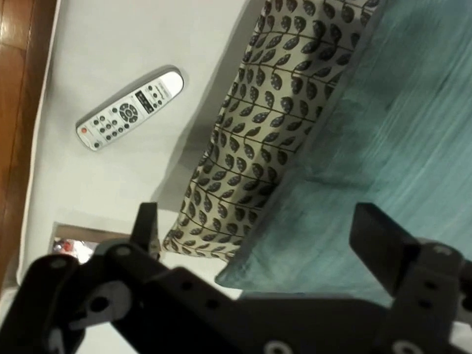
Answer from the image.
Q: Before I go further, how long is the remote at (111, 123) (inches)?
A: approximately 6.7 in
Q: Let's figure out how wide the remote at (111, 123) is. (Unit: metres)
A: approximately 0.046 m
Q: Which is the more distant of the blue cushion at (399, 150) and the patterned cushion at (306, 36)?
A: the patterned cushion
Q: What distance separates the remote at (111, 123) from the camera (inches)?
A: approximately 20.7 in
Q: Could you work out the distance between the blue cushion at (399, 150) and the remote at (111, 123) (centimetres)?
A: approximately 36.8 cm
